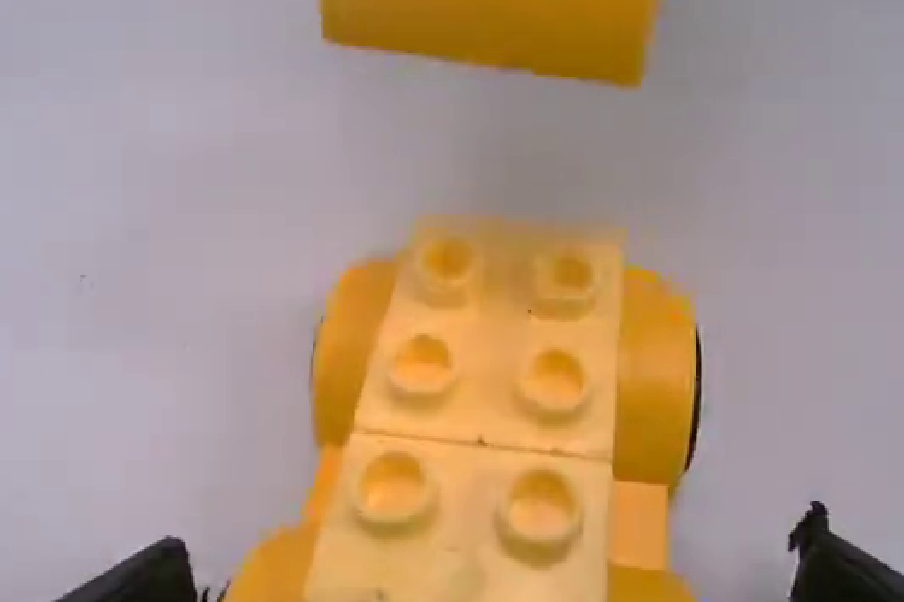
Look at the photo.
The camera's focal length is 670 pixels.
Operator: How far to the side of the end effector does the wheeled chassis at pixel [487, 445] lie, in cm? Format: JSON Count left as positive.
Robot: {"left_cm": 0.1}
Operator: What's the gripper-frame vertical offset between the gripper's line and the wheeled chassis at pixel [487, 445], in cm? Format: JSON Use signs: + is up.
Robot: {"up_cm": 2.5}
